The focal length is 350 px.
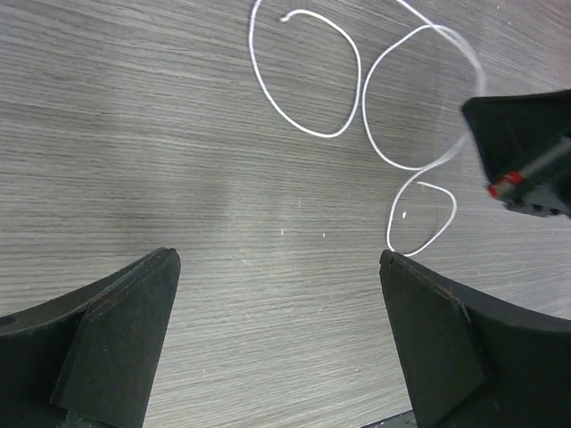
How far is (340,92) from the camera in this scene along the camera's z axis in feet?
0.789

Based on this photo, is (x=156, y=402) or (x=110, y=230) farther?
(x=156, y=402)

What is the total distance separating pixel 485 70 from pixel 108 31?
0.999ft

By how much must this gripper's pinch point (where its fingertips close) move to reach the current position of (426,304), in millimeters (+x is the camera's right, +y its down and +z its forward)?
(44, 8, -47)

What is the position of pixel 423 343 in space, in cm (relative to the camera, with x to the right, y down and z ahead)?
(4.1, 3.8, 10.4)

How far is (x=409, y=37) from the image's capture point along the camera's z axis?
26.3cm

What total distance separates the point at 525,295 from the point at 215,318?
377 mm

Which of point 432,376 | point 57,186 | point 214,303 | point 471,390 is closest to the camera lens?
point 471,390

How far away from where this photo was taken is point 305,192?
0.783ft

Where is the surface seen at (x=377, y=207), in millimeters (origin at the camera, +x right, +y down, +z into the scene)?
(71, -7, 273)

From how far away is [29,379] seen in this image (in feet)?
0.203

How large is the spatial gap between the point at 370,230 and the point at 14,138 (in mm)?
227

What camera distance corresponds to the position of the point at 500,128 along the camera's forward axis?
0.773ft

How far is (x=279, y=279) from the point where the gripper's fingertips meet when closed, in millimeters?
93

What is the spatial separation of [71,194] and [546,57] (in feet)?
1.443

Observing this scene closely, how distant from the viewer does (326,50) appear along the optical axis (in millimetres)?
230

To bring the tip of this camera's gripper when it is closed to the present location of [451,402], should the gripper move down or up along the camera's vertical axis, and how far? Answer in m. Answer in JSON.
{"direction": "down", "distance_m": 0.029}

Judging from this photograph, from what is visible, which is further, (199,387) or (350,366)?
(350,366)

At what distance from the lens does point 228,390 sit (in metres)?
0.233

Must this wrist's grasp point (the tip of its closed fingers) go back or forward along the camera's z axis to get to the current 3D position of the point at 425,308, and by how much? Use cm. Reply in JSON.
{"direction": "back", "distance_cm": 4.6}

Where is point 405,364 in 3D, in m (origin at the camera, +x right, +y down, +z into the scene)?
(0.041, 0.051, 0.119)

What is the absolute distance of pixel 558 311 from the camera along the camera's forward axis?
0.456 m

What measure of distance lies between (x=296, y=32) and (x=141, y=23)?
0.302ft

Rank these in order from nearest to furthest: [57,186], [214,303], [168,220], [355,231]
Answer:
1. [57,186]
2. [168,220]
3. [214,303]
4. [355,231]

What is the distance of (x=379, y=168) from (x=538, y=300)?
31.7cm

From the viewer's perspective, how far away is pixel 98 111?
173mm

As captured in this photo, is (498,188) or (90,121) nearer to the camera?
(90,121)
